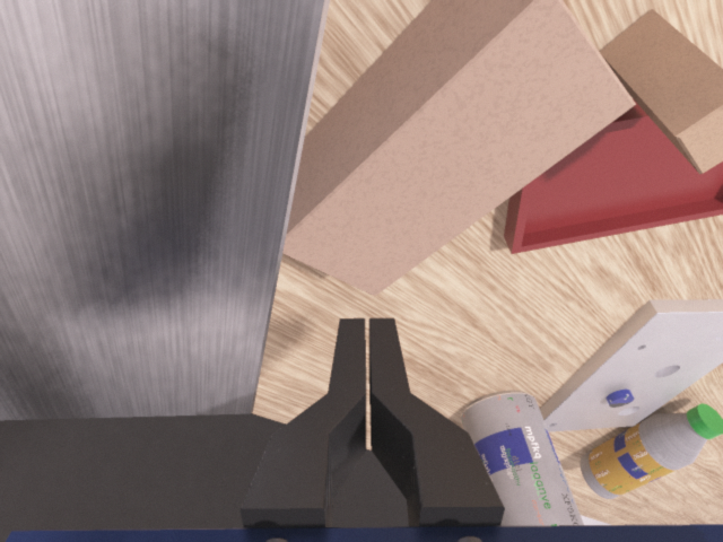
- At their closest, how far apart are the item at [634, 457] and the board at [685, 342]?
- 12 mm
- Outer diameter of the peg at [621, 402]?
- 21 mm
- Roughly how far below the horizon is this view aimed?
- 39 degrees
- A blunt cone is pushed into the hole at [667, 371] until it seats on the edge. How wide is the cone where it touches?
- 20 mm
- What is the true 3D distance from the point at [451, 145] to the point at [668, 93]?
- 72 mm
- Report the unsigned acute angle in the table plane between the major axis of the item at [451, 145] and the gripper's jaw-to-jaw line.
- 47 degrees
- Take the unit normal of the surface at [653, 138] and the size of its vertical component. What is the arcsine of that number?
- 90 degrees
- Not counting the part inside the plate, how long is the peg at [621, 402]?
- 7 mm
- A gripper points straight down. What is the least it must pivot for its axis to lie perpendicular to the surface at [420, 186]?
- 0 degrees
